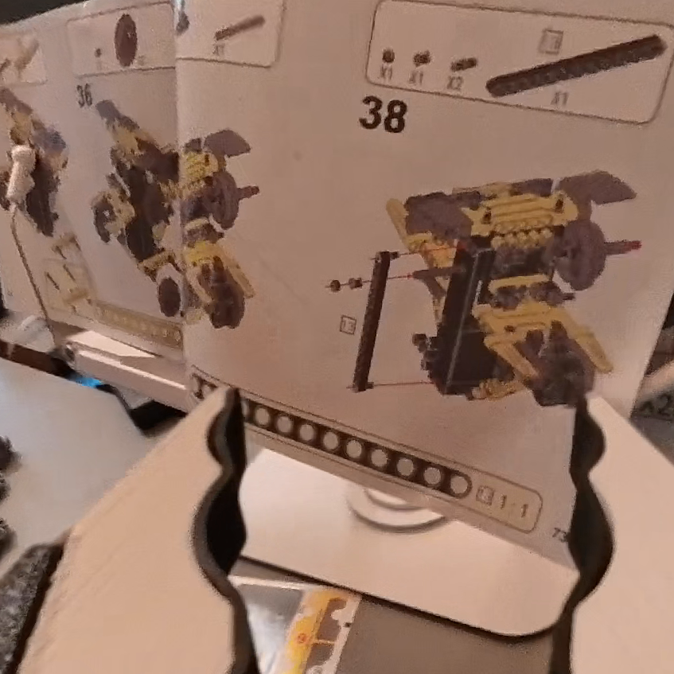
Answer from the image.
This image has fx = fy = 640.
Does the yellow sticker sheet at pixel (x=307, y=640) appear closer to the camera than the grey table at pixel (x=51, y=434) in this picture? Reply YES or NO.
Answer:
YES.
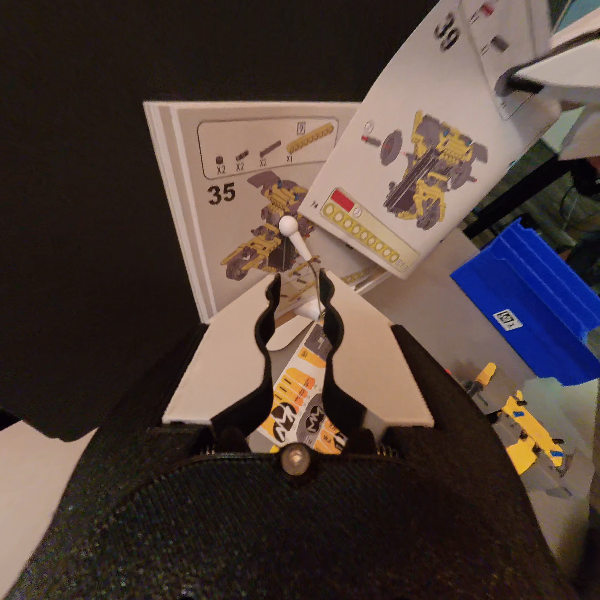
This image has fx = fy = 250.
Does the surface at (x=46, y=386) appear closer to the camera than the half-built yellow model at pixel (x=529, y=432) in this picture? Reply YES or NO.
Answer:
YES.
